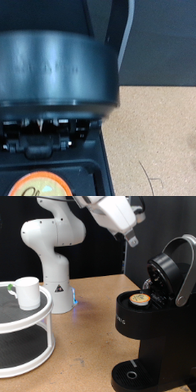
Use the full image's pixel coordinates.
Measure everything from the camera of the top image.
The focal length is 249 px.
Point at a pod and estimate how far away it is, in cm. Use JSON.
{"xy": [39, 187], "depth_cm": 18.9}
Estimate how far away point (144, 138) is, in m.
0.55
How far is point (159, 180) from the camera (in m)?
0.50
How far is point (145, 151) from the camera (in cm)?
53.0
